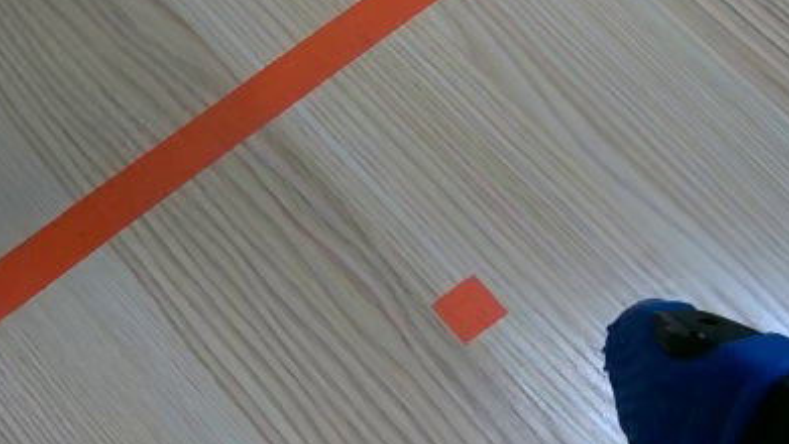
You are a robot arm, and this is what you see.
**Determine the physical width of the red square at 471,309. (Unit: centimeters) A rough figure will do. Leave out the unit.**
2

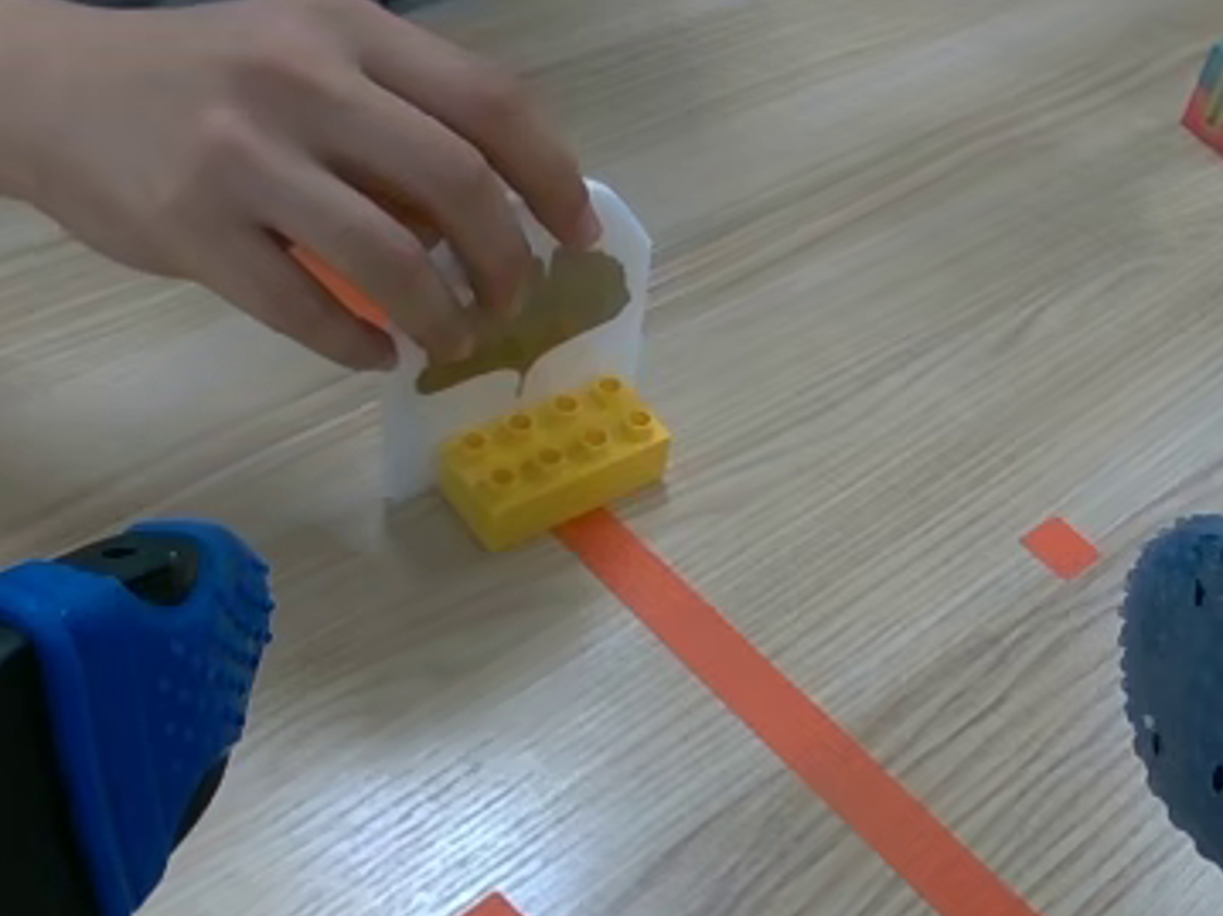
**Determine the physical width of the yellow brick at 560,461. (Unit: centimeters) A rough figure will do. Leave out the unit.**
3

